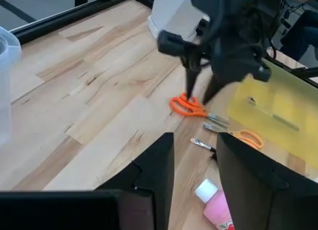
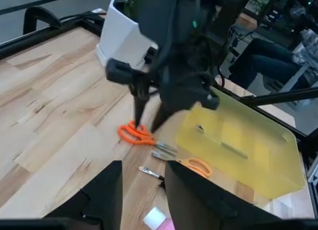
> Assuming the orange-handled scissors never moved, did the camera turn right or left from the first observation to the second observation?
Right
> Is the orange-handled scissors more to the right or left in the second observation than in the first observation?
Left
